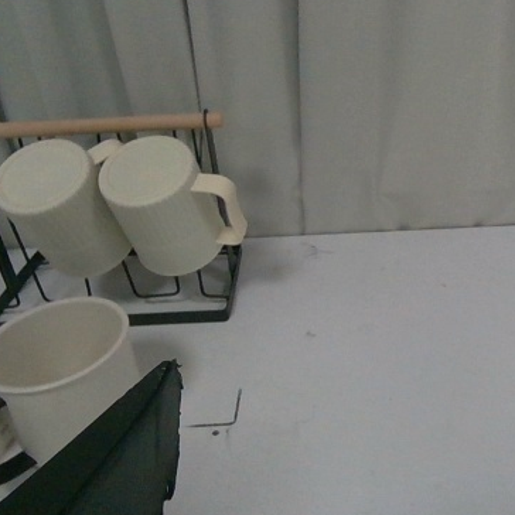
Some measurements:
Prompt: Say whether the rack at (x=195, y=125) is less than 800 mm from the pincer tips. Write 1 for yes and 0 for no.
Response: 1

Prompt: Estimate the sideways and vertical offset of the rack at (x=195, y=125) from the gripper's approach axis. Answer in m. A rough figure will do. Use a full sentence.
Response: The in-plane displacement from the gripper axis to the rack at (x=195, y=125) amounts to 0.14 m left and 0.09 m down.

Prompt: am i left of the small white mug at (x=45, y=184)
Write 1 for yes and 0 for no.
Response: 0

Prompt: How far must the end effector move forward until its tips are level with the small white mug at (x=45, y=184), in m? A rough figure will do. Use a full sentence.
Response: In the gripper's forward direction, the gap from the tips to the small white mug at (x=45, y=184) measures 0.31 m.

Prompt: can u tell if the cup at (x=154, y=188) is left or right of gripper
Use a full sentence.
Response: Aligning the TCP with the cup at (x=154, y=188) requires a shift to the left.

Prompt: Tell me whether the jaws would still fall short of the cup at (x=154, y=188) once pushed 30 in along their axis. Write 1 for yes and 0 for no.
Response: 0

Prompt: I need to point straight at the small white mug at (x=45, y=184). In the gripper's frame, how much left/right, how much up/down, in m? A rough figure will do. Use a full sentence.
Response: The in-plane displacement from the gripper axis to the small white mug at (x=45, y=184) amounts to 0.24 m left and 0.11 m down.

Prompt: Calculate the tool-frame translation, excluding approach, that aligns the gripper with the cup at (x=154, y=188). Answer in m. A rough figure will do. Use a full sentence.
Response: To center the cup at (x=154, y=188) on the tool axis, the gripper moves 0.15 m left and 0.11 m down.

